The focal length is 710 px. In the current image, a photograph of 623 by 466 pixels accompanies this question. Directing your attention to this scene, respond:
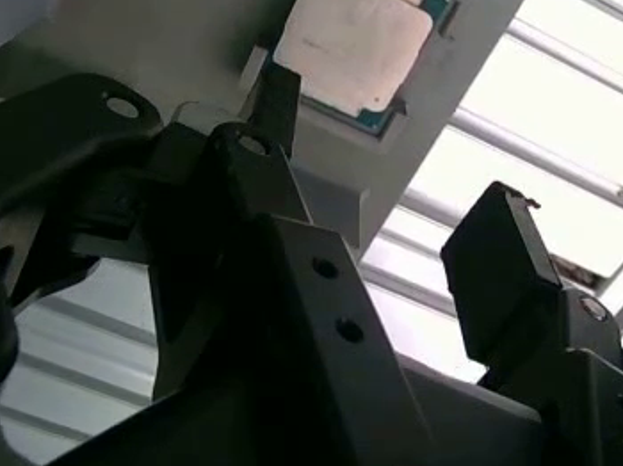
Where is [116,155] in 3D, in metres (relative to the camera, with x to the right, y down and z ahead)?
(-0.028, -0.011, 0.102)

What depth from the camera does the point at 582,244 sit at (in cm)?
28.8

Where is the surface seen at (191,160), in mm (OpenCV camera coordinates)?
(-19, -12, 113)

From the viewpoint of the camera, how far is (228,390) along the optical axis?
0.077m

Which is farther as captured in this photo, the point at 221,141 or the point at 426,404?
the point at 221,141

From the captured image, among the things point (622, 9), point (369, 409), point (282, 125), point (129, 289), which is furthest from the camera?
point (129, 289)

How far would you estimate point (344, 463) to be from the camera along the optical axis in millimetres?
63

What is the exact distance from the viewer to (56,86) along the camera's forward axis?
0.104 metres

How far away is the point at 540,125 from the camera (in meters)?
0.261

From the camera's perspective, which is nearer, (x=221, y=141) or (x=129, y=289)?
(x=221, y=141)

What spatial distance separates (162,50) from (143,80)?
0.014m

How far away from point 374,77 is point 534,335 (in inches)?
5.19

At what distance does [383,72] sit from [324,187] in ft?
0.180

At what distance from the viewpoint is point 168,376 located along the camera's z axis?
3.99 inches

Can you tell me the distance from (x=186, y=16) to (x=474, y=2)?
0.098 metres

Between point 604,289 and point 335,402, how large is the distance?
0.264 meters

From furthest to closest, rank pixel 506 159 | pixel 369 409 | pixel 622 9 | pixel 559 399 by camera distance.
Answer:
pixel 506 159, pixel 622 9, pixel 559 399, pixel 369 409

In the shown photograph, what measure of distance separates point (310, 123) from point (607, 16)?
112mm

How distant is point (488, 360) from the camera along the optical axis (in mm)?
129

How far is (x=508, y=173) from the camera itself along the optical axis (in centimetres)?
27.3

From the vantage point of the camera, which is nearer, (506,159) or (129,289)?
(506,159)

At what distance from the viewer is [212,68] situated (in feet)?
0.818

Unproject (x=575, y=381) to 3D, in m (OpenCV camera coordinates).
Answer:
(0.036, 0.020, 0.094)
